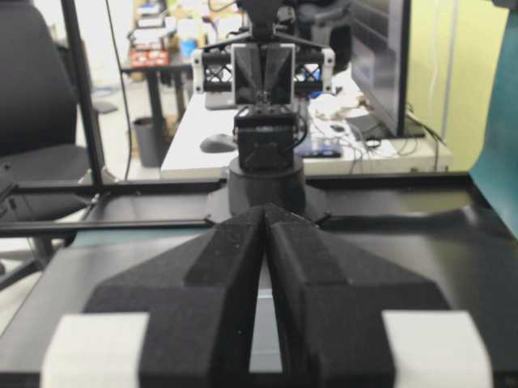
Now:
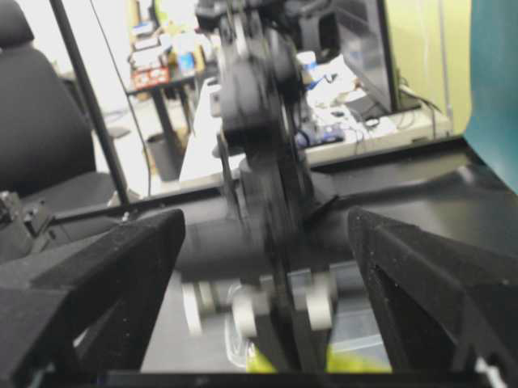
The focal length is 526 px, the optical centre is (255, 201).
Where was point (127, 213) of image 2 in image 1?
[98, 195]
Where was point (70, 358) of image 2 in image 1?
on the gripper
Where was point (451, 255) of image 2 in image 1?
on the gripper
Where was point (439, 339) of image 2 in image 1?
on the gripper
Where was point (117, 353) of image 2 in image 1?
on the gripper
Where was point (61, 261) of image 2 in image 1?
on the gripper
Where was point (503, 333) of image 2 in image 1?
on the gripper
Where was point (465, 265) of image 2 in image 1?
on the gripper
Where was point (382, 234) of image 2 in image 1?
on the gripper
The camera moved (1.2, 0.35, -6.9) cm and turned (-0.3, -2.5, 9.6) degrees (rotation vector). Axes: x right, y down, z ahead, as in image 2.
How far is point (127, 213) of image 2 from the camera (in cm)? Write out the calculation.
In image 1: (98, 195)
Lens distortion: small
Corrected for the turn = (98, 195) rotated by (0.3, 2.5, -9.6) degrees = (124, 216)
Shift in x = 124 - 127 = -3 px, too small to triangulate
Estimated depth ≈ 87.7 cm
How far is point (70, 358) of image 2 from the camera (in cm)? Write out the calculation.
In image 1: it moves with the camera, so can't triangulate
Estimated depth ≈ 8.4 cm
